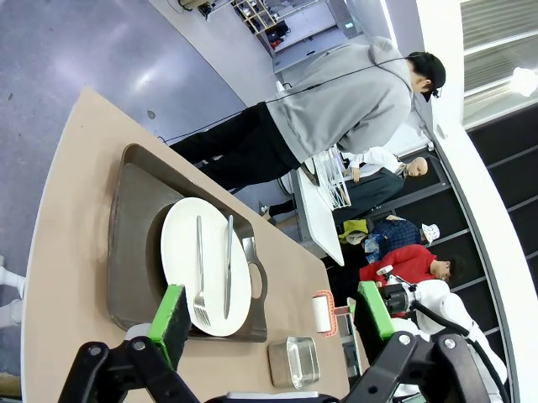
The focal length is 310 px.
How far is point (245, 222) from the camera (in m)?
0.708
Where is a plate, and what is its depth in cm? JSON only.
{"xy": [181, 253], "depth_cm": 47.9}
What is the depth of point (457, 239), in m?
3.642
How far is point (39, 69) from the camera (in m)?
1.024
